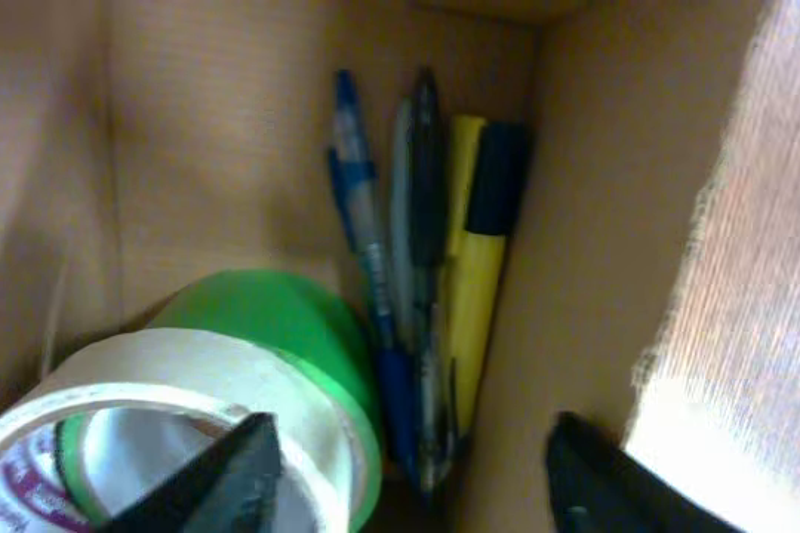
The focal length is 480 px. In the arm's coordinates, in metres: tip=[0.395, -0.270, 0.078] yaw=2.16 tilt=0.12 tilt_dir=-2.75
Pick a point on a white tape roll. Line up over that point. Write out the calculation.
White tape roll: at (140, 400)
Going straight down, the gripper lands at: (415, 305)
Gap right in the picture: about -0.057 m
Gap up in the picture: about 0.005 m (measured parallel to the ground, though from here the point appears below the landing spot)
Picture right, in the arm's axes = (cos(yaw), sin(yaw)) = (cos(2.16), sin(2.16)) = (-0.556, 0.831)
Picture up, in the arm's axes = (-sin(yaw), cos(yaw)) = (-0.831, -0.556)
Move = gap right * picture right + gap up * picture up = -0.057 * (-0.556, 0.831) + 0.005 * (-0.831, -0.556) = (0.028, -0.050) m
Goal = tip + move = (0.395, -0.270) + (0.028, -0.050) = (0.423, -0.320) m
Distance to move = sqrt(0.028^2 + (-0.050)^2) = 0.057 m
Lined up already (within 0.02 m)? 0.057 >= 0.02, so no
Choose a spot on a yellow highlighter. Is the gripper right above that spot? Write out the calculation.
Yellow highlighter: at (477, 267)
Going straight down, the gripper lands at: (415, 305)
Gap right in the picture: about 0.019 m
Gap up in the picture: about 0.015 m
Picture right, in the arm's axes = (cos(yaw), sin(yaw)) = (cos(2.16), sin(2.16)) = (-0.556, 0.831)
Picture up, in the arm's axes = (-sin(yaw), cos(yaw)) = (-0.831, -0.556)
Move = gap right * picture right + gap up * picture up = 0.019 * (-0.556, 0.831) + 0.015 * (-0.831, -0.556) = (-0.023, 0.007) m
Goal = tip + move = (0.395, -0.270) + (-0.023, 0.007) = (0.372, -0.263) m
Distance to move = sqrt((-0.023)^2 + 0.007^2) = 0.024 m
Lined up (within 0.02 m)? 0.024 >= 0.02, so no
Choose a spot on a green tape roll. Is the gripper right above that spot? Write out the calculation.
Green tape roll: at (280, 319)
Going straight down, the gripper lands at: (415, 305)
Gap right in the picture: about -0.039 m
Gap up in the picture: about 0.003 m
Picture right, in the arm's axes = (cos(yaw), sin(yaw)) = (cos(2.16), sin(2.16)) = (-0.556, 0.831)
Picture up, in the arm's axes = (-sin(yaw), cos(yaw)) = (-0.831, -0.556)
Move = gap right * picture right + gap up * picture up = -0.039 * (-0.556, 0.831) + 0.003 * (-0.831, -0.556) = (0.019, -0.034) m
Goal = tip + move = (0.395, -0.270) + (0.019, -0.034) = (0.414, -0.304) m
Distance to move = sqrt(0.019^2 + (-0.034)^2) = 0.039 m
Lined up (within 0.02 m)? 0.039 >= 0.02, so no
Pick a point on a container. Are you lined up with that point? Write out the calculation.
Container: at (214, 163)
Going straight down, the gripper lands at: (415, 305)
Gap right in the picture: about -0.067 m
Gap up in the picture: about 0.042 m
Picture right, in the arm's axes = (cos(yaw), sin(yaw)) = (cos(2.16), sin(2.16)) = (-0.556, 0.831)
Picture up, in the arm's axes = (-sin(yaw), cos(yaw)) = (-0.831, -0.556)
Move = gap right * picture right + gap up * picture up = -0.067 * (-0.556, 0.831) + 0.042 * (-0.831, -0.556) = (0.002, -0.079) m
Goal = tip + move = (0.395, -0.270) + (0.002, -0.079) = (0.397, -0.349) m
Distance to move = sqrt(0.002^2 + (-0.079)^2) = 0.079 m
Lined up (within 0.02 m)? 0.079 >= 0.02, so no
